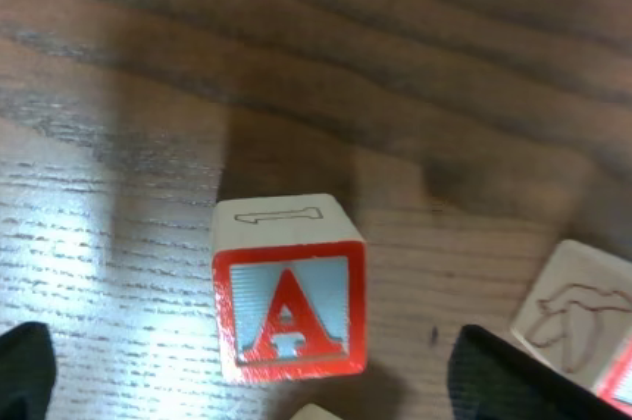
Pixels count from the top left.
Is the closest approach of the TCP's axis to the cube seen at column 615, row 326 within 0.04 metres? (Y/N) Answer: N
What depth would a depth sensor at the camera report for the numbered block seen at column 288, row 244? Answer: 0.089 metres
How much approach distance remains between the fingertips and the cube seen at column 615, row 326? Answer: 0.007 metres
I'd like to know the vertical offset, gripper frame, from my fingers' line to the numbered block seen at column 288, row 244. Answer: up: 0.022 metres
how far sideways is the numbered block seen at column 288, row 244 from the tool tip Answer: right: 0.009 metres
